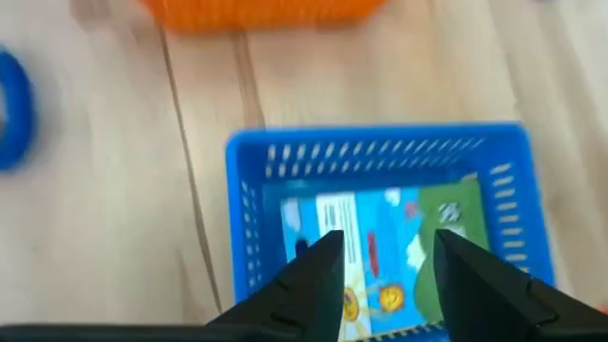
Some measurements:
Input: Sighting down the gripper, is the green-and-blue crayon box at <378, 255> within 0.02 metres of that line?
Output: No.
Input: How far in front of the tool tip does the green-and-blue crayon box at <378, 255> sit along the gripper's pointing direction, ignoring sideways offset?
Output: Around 69 millimetres forward.
